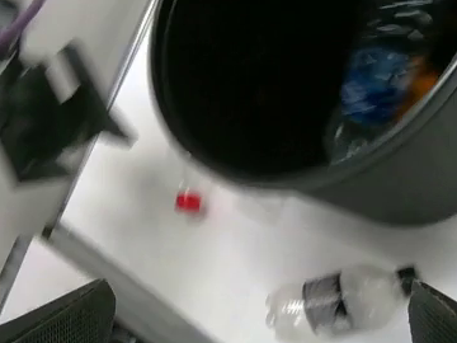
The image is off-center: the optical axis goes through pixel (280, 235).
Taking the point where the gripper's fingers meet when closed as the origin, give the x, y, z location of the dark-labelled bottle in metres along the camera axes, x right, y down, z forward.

[0.063, 0.049, 0.331]

